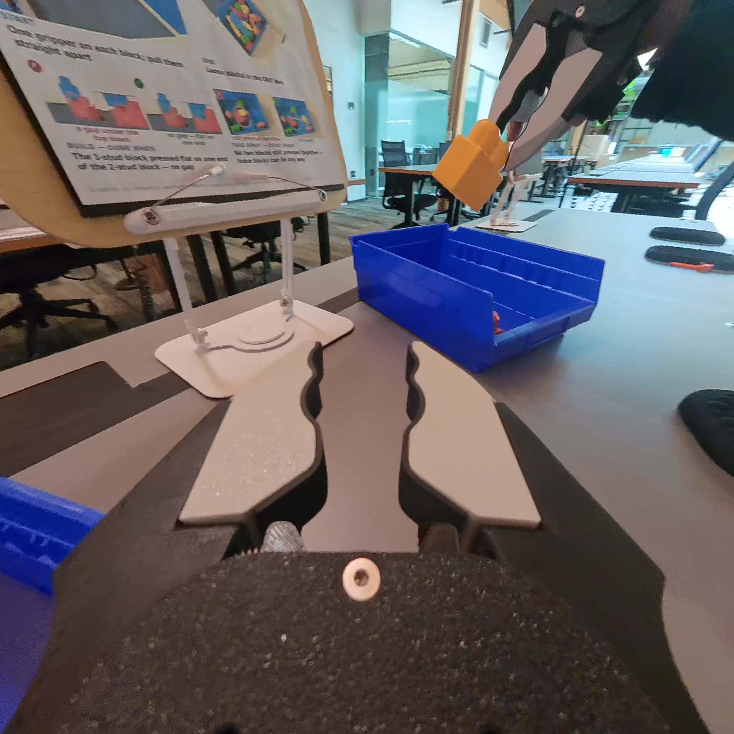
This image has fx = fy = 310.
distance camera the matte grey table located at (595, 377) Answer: 354 millimeters
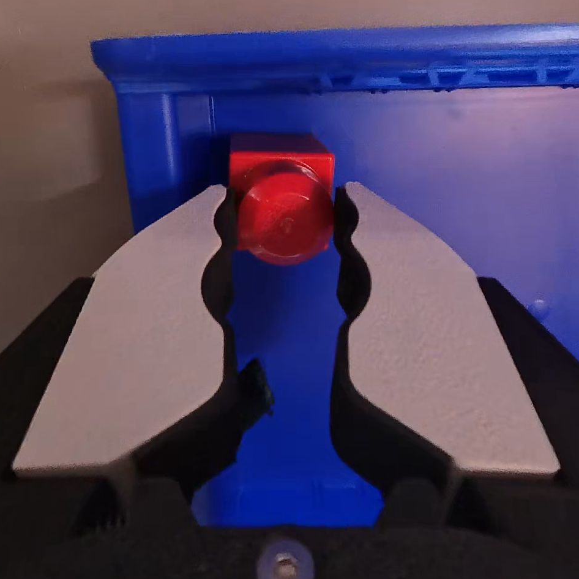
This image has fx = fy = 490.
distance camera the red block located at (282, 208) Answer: 127 millimeters
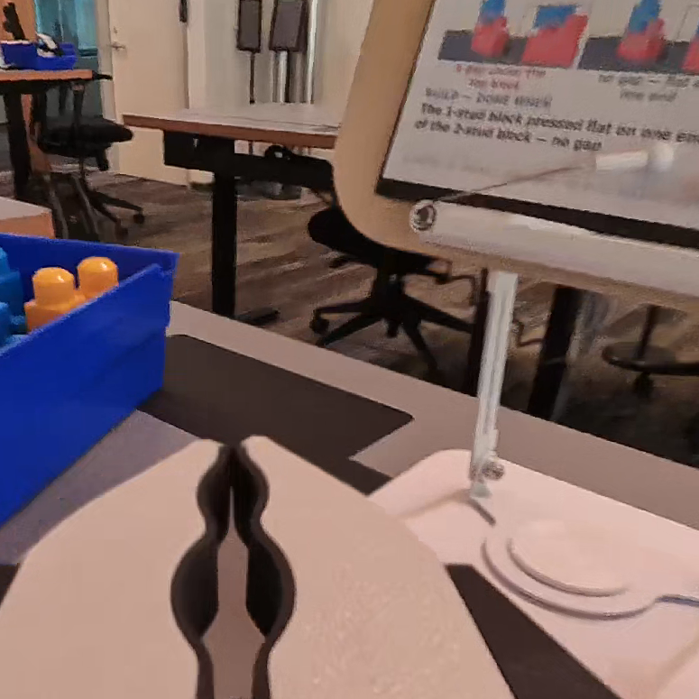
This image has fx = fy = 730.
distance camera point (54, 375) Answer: 392 millimeters
